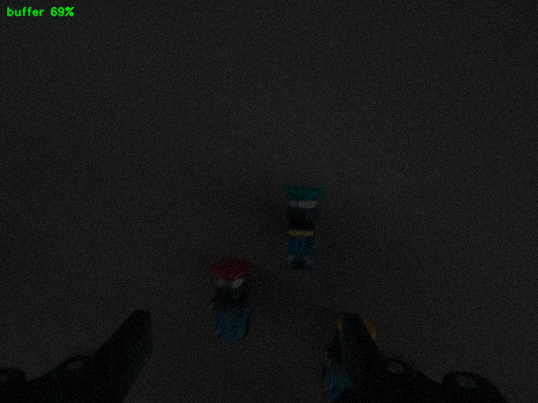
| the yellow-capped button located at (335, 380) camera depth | 32 cm |
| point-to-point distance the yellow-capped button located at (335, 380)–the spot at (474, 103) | 30 cm |
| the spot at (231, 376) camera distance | 37 cm |
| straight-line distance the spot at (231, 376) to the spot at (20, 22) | 46 cm |
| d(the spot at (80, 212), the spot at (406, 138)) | 36 cm |
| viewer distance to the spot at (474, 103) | 30 cm |
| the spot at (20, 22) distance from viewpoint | 35 cm |
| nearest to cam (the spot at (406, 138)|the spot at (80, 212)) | The spot at (406, 138) |
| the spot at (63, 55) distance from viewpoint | 35 cm |
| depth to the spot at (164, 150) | 35 cm |
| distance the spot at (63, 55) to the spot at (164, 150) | 15 cm |
